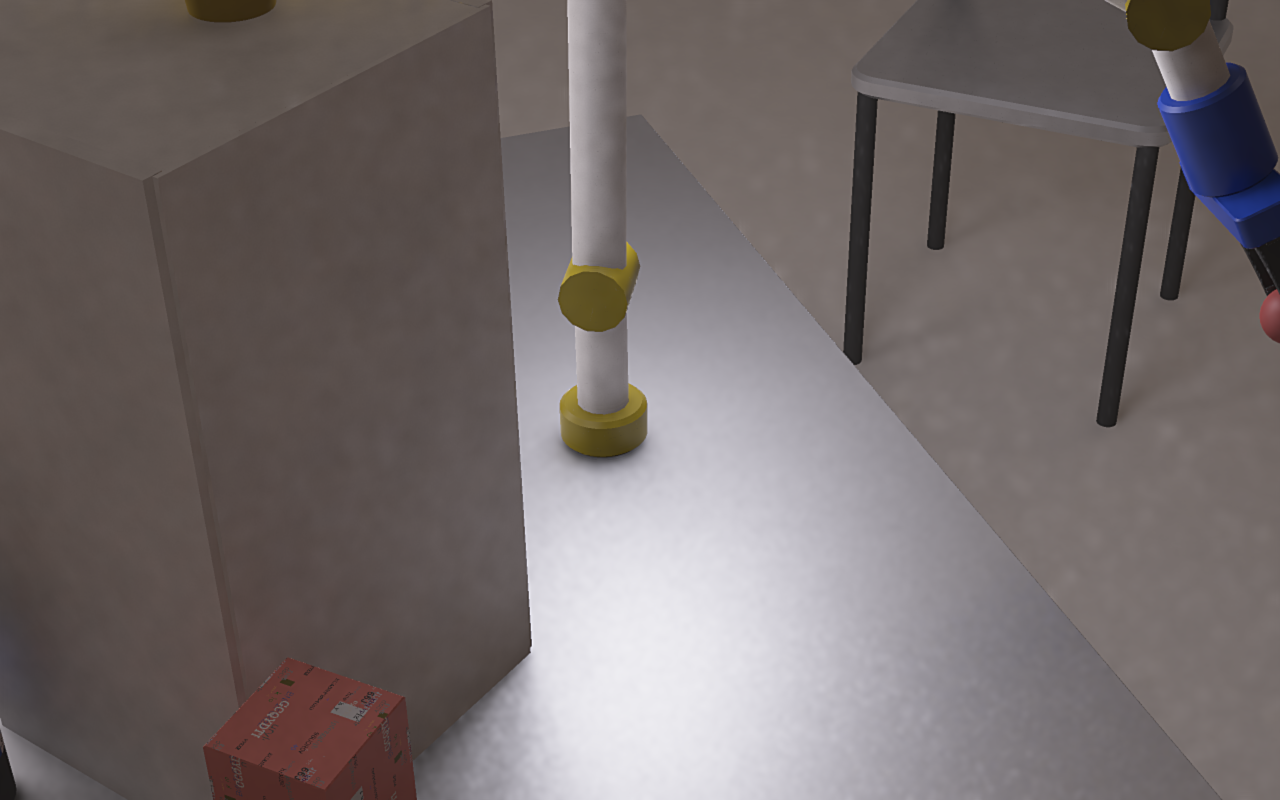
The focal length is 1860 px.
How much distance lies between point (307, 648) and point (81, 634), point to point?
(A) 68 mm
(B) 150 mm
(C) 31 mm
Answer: (B) 150 mm
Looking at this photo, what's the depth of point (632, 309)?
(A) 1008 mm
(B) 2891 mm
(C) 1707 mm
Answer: (C) 1707 mm
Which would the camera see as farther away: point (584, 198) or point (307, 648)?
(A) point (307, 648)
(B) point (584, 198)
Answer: (B) point (584, 198)
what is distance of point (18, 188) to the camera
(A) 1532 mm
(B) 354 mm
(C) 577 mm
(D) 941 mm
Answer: (D) 941 mm
